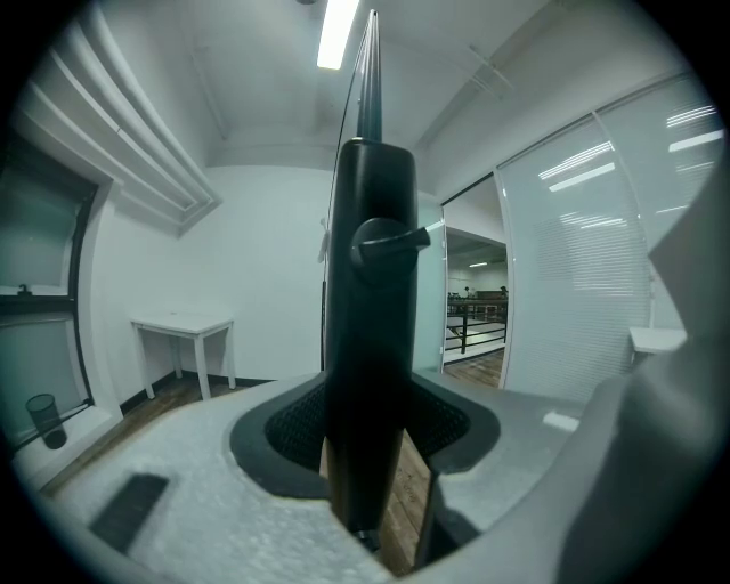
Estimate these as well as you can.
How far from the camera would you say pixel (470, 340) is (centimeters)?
Approx. 282 cm
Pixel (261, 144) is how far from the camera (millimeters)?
Approx. 1647 mm
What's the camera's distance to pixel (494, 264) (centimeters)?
Approx. 373 cm
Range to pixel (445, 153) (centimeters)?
Approx. 200 cm
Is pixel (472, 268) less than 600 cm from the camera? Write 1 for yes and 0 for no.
1
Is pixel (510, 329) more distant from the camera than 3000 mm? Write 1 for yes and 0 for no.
0
